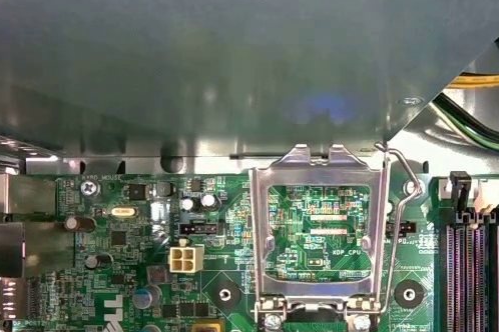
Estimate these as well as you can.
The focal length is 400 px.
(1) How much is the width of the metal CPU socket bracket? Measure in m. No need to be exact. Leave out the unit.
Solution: 0.05
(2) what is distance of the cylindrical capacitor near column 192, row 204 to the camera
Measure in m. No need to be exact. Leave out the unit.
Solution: 0.16
